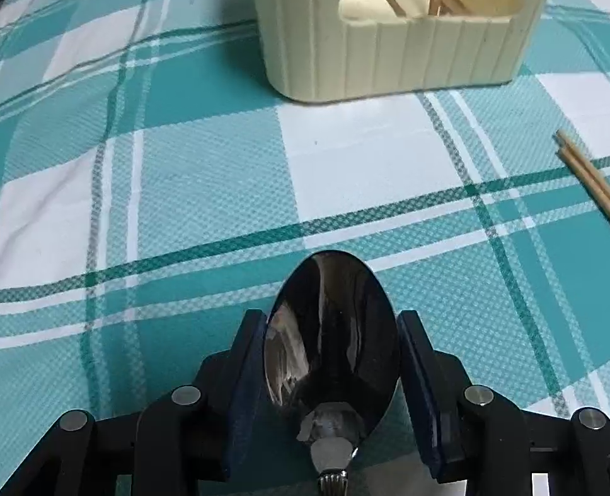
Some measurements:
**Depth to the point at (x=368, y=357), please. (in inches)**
4.0in

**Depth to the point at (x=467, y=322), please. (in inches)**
5.5in

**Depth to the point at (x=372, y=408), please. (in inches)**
3.8in

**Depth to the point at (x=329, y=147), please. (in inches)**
7.1in

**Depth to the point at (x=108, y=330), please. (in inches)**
5.7in

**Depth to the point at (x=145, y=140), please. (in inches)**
7.4in

